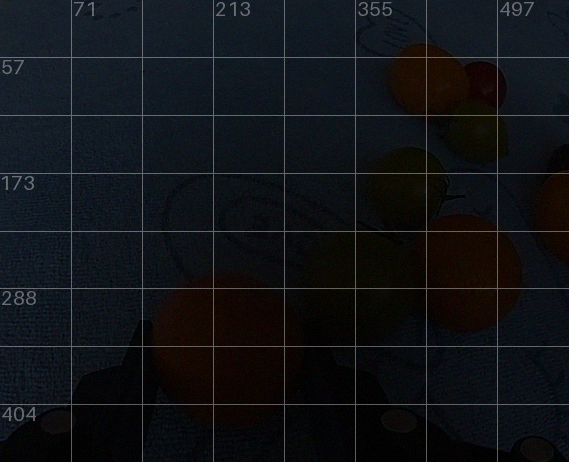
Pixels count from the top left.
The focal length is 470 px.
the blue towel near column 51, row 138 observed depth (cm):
18.1
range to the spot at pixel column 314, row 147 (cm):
19.7
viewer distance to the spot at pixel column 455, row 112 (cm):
19.5
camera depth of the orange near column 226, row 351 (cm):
9.7
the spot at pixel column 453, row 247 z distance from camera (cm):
13.5
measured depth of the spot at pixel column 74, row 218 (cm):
15.7
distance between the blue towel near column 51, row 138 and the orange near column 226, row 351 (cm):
13.8
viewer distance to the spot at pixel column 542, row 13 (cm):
34.6
